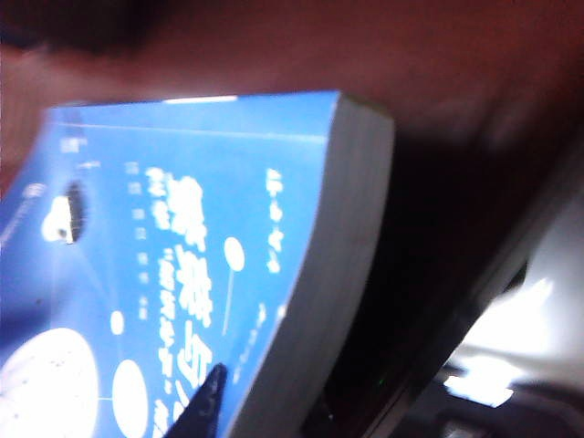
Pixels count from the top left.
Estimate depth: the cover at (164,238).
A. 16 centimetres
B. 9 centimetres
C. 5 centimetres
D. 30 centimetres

A

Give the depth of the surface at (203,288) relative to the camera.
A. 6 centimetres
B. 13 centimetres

B

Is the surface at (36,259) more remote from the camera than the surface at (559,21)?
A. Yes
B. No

A

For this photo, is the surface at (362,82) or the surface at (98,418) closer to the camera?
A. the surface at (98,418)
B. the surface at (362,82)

B

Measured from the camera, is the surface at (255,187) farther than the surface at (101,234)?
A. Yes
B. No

B

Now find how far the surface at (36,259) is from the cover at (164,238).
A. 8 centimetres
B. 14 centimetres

B

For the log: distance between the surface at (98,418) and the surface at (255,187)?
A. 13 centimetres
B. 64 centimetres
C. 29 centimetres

A

